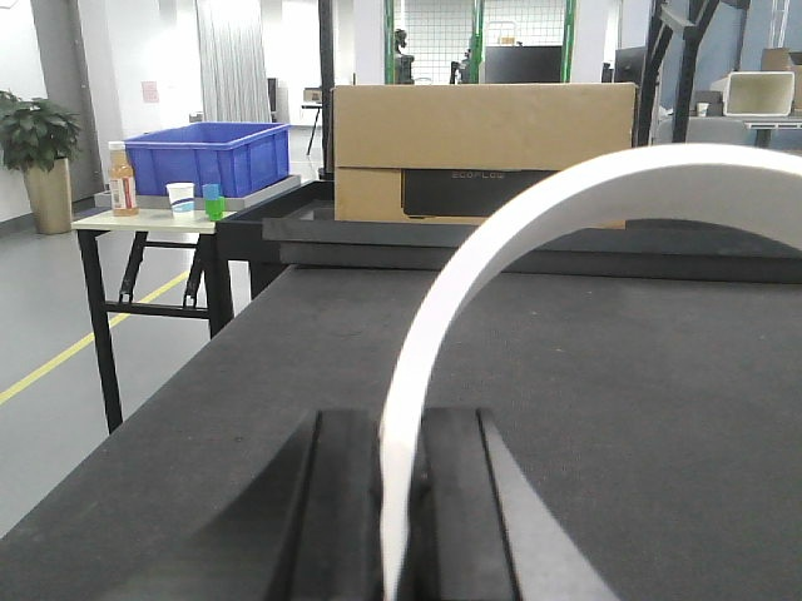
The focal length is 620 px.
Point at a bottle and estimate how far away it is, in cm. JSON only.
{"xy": [120, 174], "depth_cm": 148.6}
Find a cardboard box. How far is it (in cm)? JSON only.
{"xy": [480, 134], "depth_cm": 93.5}
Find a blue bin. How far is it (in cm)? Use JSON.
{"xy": [243, 157], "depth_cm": 161.3}
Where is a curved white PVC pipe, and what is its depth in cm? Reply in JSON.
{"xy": [736, 187], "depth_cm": 13.8}
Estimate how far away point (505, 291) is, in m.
0.890
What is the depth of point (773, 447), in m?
0.527
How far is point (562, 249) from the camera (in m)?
0.939
